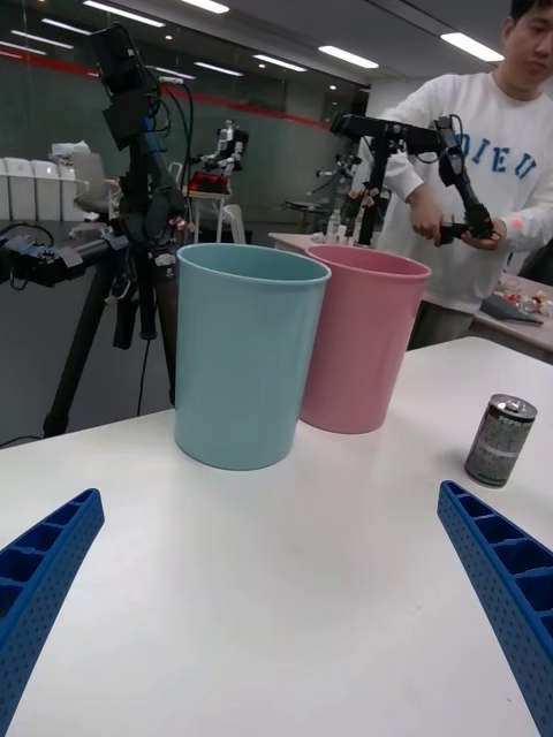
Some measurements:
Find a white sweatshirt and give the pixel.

(490, 174)

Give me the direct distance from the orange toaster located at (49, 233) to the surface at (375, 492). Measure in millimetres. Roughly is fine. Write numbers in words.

can't see any orange toaster

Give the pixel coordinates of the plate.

not in this picture

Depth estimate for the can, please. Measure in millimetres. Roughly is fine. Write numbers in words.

five hundred five millimetres

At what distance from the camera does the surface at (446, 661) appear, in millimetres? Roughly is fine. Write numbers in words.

three hundred thirty-one millimetres

